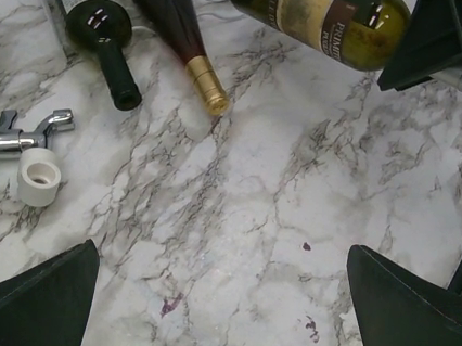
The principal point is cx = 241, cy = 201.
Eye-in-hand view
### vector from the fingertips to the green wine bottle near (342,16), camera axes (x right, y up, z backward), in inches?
(3.9, 7.4, -9.3)

